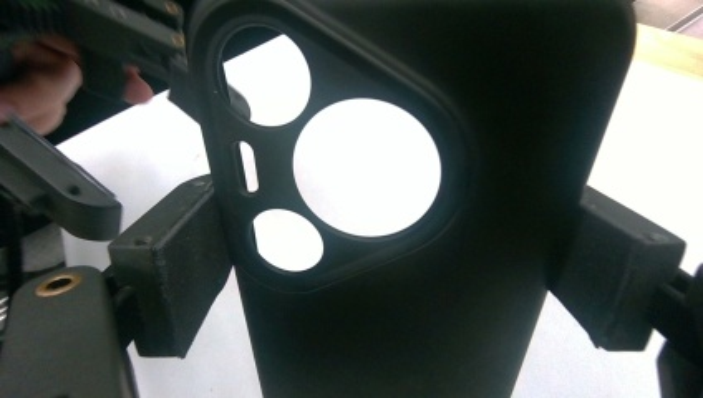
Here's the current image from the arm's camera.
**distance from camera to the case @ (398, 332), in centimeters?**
8.7 cm.

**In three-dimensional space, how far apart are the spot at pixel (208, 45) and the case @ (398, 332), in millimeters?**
77 mm.

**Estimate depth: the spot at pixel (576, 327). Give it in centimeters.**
19.4 cm.

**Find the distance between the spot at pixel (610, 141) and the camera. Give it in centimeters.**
27.1 cm.

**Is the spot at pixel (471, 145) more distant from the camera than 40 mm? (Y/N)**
Y.

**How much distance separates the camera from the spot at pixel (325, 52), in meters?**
0.068 m.

